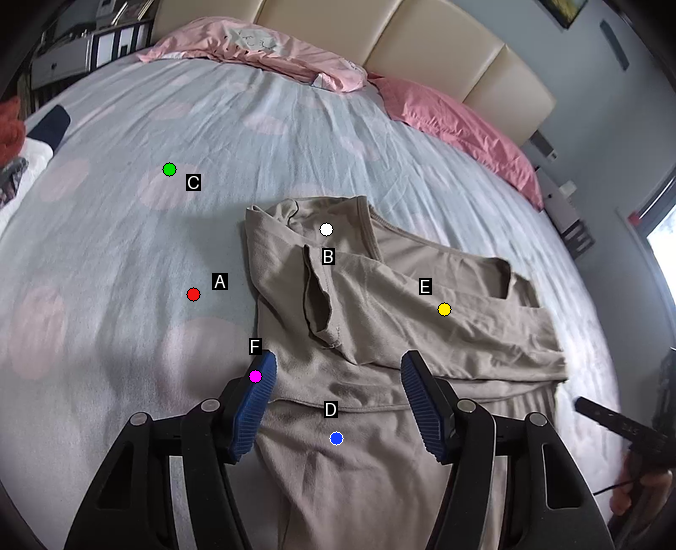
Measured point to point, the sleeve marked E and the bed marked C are 0.303 metres apart.
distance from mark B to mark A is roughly 0.127 metres
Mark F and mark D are 0.078 metres apart.
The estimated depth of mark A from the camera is 0.157 metres.
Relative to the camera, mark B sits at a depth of 0.230 metres.
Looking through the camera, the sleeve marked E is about 0.224 metres away.
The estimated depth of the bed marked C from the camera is 0.203 metres.
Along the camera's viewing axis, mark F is 0.092 metres out.
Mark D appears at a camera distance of 0.137 metres.
